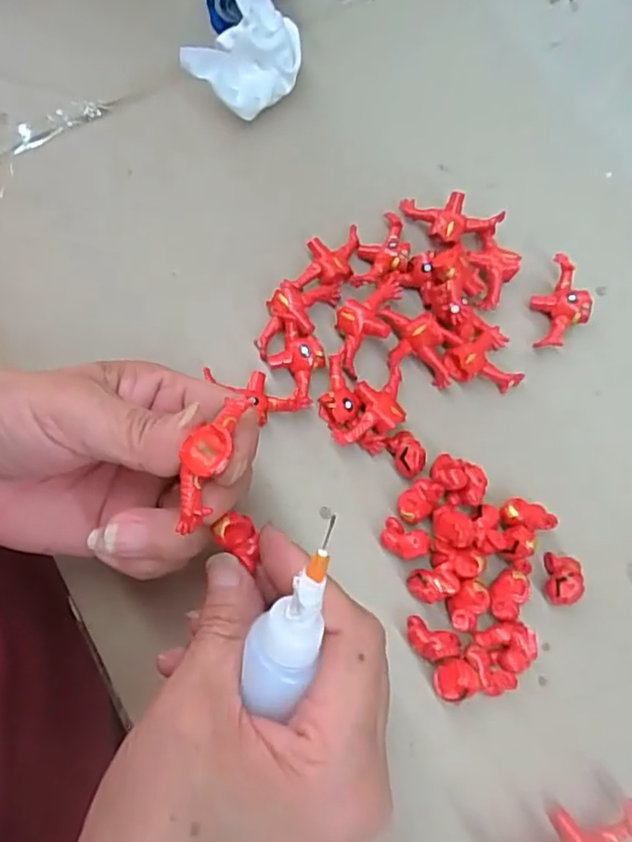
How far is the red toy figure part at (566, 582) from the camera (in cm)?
26.4
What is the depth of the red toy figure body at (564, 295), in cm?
30.8
